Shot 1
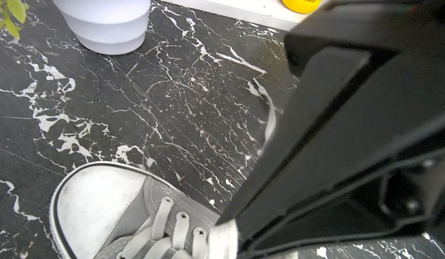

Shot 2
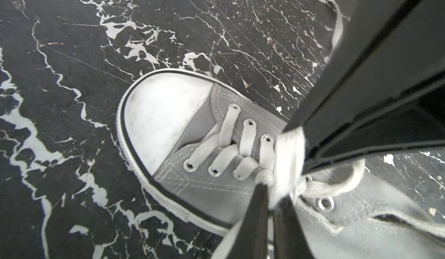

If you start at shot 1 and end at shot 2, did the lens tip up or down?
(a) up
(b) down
(b) down
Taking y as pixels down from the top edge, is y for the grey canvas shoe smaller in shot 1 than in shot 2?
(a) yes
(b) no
(b) no
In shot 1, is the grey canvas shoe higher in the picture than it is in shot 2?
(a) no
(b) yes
(a) no
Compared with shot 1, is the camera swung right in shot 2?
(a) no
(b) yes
(a) no
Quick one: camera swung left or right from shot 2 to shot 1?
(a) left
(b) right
(b) right
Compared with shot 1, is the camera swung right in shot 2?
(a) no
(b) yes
(a) no
